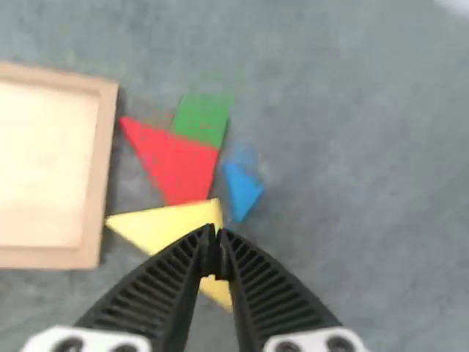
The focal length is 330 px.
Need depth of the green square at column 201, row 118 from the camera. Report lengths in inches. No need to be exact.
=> About 10 inches from the camera.
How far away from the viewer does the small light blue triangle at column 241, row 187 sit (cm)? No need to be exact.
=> 23 centimetres or so.
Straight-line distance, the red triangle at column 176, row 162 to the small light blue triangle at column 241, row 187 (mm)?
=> Best guess: 47 millimetres.
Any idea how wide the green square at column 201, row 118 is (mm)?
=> That'd be about 40 millimetres.
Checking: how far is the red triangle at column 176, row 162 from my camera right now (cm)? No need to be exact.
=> Approximately 22 centimetres.
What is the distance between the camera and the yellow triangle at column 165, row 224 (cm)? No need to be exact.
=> Roughly 21 centimetres from the viewpoint.
